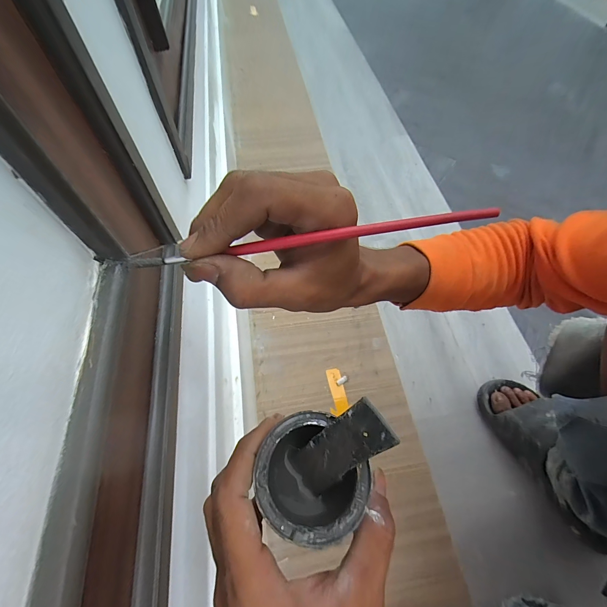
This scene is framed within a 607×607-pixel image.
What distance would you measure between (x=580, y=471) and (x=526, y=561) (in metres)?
0.21

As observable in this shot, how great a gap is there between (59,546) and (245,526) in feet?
0.27

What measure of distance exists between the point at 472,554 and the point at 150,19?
2.770 feet

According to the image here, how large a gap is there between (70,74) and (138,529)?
0.24 m

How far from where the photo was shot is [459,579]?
0.48m

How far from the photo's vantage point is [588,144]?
101.5 centimetres

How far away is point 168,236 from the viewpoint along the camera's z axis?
0.25m

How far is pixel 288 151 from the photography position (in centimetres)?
102.8

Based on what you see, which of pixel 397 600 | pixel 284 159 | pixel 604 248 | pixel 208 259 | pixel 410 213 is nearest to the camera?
pixel 208 259

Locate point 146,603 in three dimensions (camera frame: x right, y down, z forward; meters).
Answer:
(-0.079, 0.150, 0.149)

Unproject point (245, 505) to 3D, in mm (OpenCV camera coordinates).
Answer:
(-31, 108, 159)

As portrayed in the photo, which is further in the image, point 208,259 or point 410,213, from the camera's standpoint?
point 410,213

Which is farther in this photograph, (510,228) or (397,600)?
(397,600)

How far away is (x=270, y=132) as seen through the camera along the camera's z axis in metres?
1.07

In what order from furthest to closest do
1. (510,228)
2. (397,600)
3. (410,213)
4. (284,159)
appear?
(284,159) → (410,213) → (397,600) → (510,228)

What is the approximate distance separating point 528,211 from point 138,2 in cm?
108.9

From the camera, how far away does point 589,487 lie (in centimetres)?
40.8

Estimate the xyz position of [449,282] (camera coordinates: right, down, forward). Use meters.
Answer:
(0.135, -0.019, 0.274)

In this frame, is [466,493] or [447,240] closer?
[447,240]

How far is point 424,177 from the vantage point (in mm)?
947

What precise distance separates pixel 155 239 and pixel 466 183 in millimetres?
999

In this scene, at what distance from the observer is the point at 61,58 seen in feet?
0.47

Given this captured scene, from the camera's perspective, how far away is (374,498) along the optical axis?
0.569 feet
